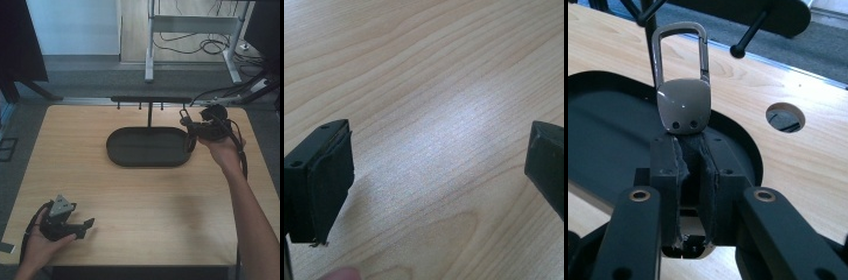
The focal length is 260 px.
1. From this vantage point, how far off is the spot at (634, 230)? I need it in millimeters.
57 millimeters.
2. depth from camera for the key clip at pixel (682, 85)
I need it in millimeters.
113 millimeters.
3. Need the closer of the black oval tray at pixel (573, 140) and the spot at (805, 73) to the camera.
The black oval tray at pixel (573, 140).
4. Compute the depth of the spot at (691, 86) in camera coordinates. I need it in millimeters.
113 millimeters.
5. The spot at (637, 213) vs the spot at (846, 79), which is nearer the lens?
The spot at (637, 213).
